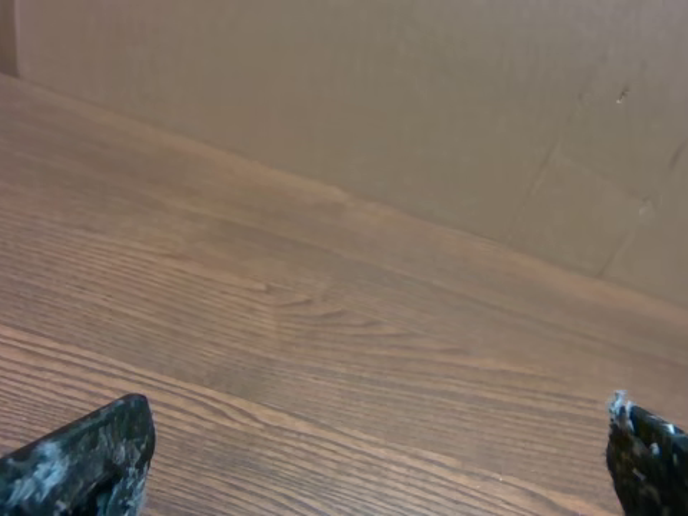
Give me the range from the camera to point (260, 278). (in centimetres) Round it.
=> 41
Find the distance between point (370, 247) and the camera. (in centimetres) Round it.
=> 51
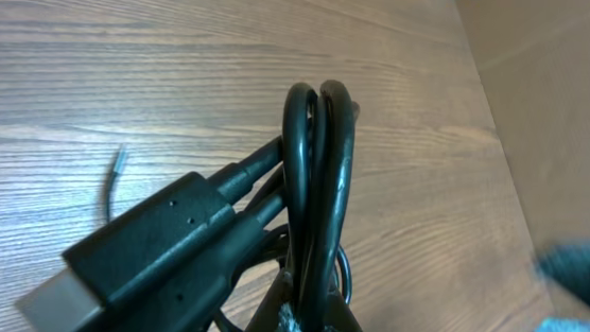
Give me the range from the camera to point (103, 129). (in centimetres) Round it.
=> 33
Find the distance between point (145, 72) and the camera. (in centimetres) Round it.
=> 37
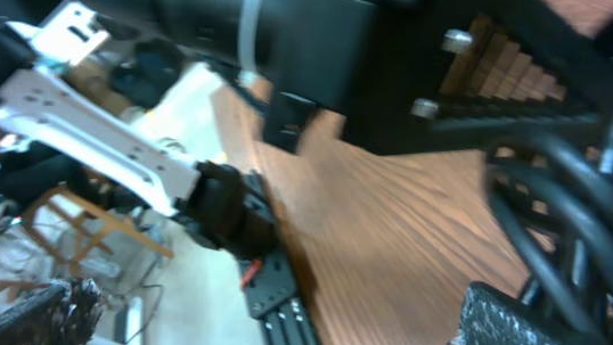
Give me the range from the camera to point (14, 88). (in centimetres) Round it.
=> 32
Find the distance between point (219, 287) and the camera. (in centimetres) Round it.
=> 165
